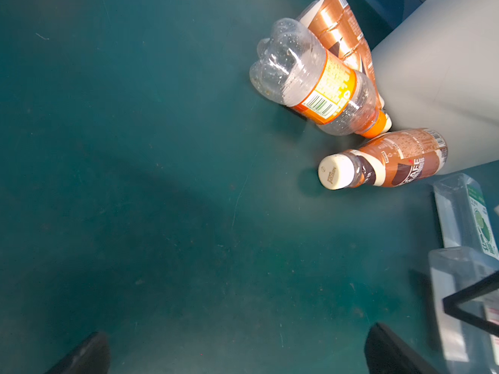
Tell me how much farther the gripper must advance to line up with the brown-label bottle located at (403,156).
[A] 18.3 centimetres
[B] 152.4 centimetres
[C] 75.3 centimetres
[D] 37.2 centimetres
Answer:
[A]
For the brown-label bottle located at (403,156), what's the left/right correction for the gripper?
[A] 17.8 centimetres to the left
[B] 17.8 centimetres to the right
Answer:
[B]
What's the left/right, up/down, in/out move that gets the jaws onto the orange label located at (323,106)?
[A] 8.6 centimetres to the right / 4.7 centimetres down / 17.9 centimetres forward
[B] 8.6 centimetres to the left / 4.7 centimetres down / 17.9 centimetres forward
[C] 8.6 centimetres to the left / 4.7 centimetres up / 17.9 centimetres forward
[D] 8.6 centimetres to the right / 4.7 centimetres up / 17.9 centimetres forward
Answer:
[D]
